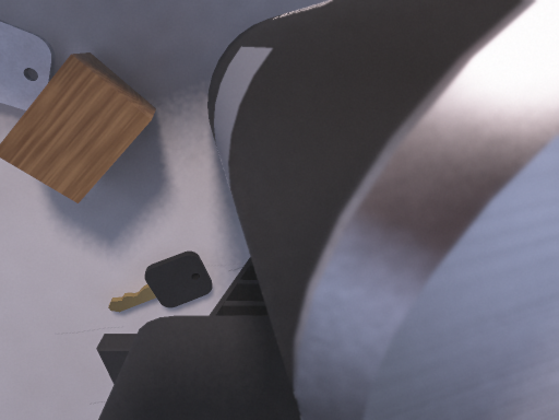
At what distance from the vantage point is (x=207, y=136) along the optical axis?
0.430ft

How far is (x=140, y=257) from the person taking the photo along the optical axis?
148 millimetres

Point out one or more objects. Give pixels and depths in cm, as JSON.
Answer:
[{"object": "block", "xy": [76, 127], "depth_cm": 9.9}, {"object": "can", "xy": [402, 202], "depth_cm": 1.9}, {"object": "key", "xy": [169, 283], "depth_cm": 15.5}]

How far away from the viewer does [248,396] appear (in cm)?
6.6

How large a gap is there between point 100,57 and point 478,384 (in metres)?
0.13

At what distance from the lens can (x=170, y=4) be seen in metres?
0.11

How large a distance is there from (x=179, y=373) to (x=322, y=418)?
5.4cm

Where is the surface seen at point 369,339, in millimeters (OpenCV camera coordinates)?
(6, 9, 21)

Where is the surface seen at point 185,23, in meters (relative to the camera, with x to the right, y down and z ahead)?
(-0.034, -0.066, 0.111)

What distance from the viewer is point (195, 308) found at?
0.561 feet

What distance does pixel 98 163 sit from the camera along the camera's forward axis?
0.345 ft

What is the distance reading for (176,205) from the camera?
141mm

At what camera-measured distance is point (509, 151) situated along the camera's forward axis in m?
0.02
